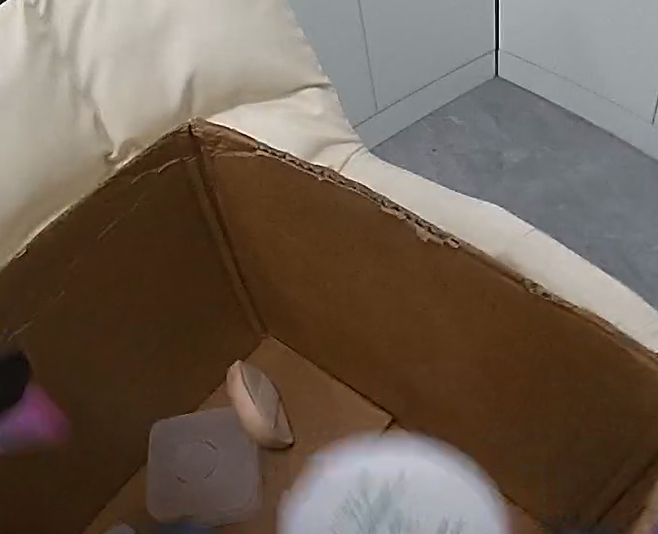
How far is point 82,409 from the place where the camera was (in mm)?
351

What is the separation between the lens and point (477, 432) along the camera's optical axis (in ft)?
1.067

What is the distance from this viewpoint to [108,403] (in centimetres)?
36.7

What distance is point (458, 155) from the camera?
3.930 ft

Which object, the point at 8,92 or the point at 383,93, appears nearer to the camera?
the point at 8,92

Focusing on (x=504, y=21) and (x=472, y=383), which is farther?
(x=504, y=21)

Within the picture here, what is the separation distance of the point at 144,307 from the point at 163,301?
15 millimetres

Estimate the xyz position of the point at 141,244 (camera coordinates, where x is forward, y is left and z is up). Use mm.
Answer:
(336, 108, 15)

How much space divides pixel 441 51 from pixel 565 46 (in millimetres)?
264

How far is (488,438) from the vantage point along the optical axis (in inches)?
12.60

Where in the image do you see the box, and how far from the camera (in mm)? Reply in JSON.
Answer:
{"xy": [146, 305], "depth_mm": 361}

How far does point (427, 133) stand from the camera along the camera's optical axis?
126.3 cm

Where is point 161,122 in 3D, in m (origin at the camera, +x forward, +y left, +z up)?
(0.435, 0.127, 0.112)

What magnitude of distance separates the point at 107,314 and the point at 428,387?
0.193 meters

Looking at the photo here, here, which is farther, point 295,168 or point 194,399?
point 194,399

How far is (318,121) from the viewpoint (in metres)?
0.446

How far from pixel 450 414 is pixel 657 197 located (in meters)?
0.931

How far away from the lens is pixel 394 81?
1189 mm
